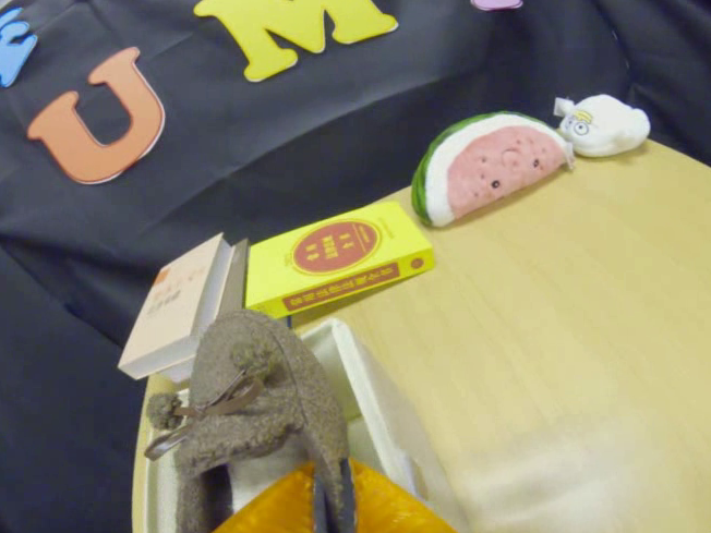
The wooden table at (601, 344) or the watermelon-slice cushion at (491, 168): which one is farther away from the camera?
watermelon-slice cushion
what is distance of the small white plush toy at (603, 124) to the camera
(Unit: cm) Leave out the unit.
41
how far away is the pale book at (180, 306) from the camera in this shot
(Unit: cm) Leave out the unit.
48
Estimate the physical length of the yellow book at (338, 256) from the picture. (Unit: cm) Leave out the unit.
27
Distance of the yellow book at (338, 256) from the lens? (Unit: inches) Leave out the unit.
19
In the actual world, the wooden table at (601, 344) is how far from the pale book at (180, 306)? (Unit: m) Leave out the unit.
0.55
